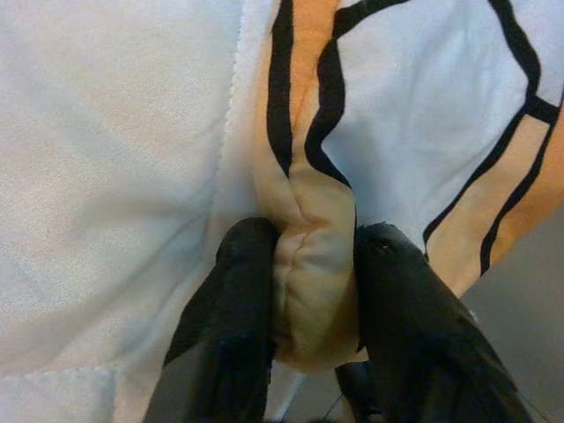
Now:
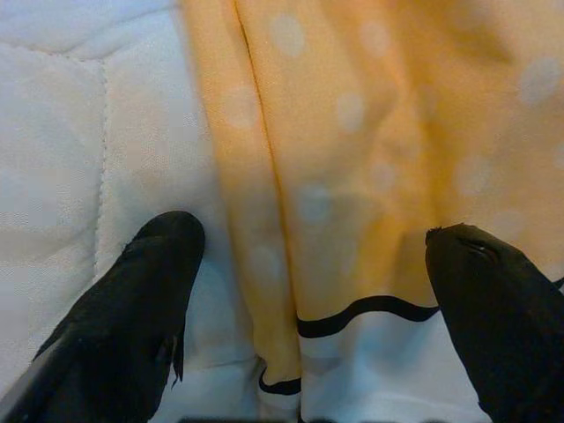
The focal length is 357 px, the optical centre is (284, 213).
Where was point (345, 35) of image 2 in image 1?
out of view
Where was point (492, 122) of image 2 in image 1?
out of view
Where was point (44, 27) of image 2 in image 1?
out of view
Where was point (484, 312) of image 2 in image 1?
on the gripper
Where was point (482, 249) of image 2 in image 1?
on the gripper
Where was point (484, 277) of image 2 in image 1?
on the gripper
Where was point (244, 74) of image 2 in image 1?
out of view
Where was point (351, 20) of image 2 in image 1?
out of view
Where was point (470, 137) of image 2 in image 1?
out of view
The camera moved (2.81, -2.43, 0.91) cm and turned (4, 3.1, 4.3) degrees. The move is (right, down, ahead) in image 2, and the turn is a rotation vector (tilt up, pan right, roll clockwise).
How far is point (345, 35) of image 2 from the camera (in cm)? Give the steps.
Same point in image 1: out of view, so can't triangulate
Depth by eye ≈ 9.0 cm
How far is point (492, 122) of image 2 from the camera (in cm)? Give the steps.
Same point in image 1: out of view, so can't triangulate
Depth by eye ≈ 9.3 cm
